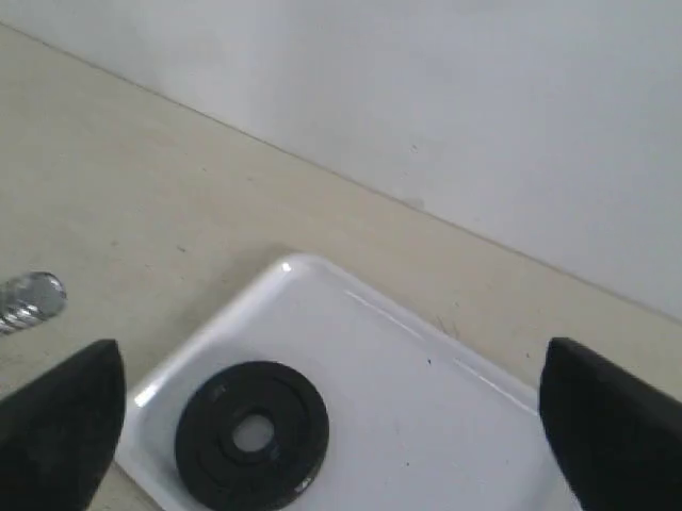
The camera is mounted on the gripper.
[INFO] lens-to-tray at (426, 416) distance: 35.0 centimeters.
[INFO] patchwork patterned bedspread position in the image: No patchwork patterned bedspread in view.
